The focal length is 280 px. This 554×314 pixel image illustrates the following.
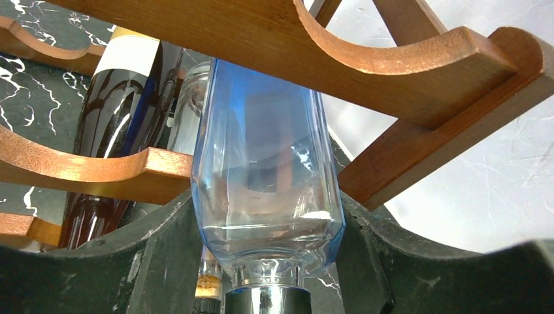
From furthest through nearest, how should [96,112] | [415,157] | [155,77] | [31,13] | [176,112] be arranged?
[31,13], [176,112], [155,77], [96,112], [415,157]

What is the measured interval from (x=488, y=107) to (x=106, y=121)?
257 mm

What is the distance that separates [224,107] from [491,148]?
36.4cm

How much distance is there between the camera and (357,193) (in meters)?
0.167

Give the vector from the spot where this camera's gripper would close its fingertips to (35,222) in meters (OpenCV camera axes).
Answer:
(-0.168, 0.028, 0.052)

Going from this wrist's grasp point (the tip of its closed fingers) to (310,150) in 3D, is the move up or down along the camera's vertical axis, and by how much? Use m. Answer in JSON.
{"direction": "up", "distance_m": 0.021}

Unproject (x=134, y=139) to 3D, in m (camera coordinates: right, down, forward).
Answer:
(-0.120, -0.018, 0.247)

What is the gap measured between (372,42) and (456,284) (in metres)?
0.439

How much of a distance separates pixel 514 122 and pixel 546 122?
0.026 meters

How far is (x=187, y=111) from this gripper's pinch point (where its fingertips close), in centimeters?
21.2

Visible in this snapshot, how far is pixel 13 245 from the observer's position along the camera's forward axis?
0.209 metres

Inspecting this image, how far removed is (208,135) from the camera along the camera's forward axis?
11.8 cm

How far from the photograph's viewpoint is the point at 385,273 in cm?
7.4

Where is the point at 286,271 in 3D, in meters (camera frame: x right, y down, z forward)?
(0.005, 0.038, 0.097)

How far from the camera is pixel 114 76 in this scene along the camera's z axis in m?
0.250

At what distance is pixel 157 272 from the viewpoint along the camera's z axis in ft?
0.267

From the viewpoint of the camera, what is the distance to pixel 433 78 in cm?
9.8

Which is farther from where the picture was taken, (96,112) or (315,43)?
(96,112)

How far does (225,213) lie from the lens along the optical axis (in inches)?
3.90

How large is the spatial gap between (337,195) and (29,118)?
32.5 centimetres

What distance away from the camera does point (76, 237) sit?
7.84 inches

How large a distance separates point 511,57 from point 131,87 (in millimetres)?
261

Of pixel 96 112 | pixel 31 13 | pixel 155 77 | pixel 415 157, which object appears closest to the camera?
pixel 415 157

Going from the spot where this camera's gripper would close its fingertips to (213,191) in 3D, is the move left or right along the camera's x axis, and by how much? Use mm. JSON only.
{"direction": "left", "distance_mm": 19}

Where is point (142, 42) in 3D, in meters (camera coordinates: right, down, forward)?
(-0.128, -0.115, 0.277)

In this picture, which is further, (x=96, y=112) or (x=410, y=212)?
(x=410, y=212)

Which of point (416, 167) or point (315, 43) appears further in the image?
point (416, 167)
